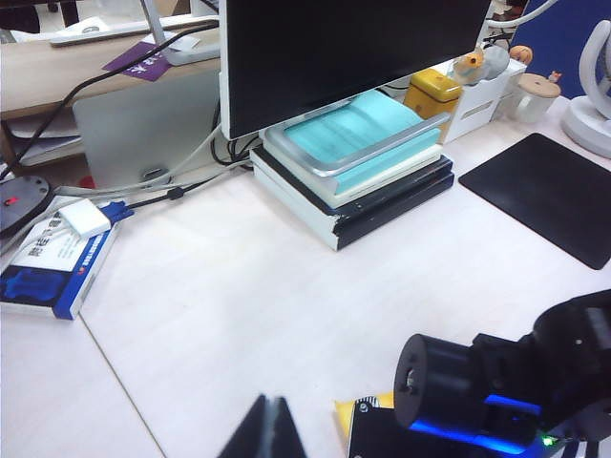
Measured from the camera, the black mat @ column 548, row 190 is 81.6 cm away.
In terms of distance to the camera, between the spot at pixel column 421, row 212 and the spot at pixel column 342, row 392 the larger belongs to the spot at pixel column 421, row 212.
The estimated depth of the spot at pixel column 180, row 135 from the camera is 67.4 cm.
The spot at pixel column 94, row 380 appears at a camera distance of 46.3 cm.
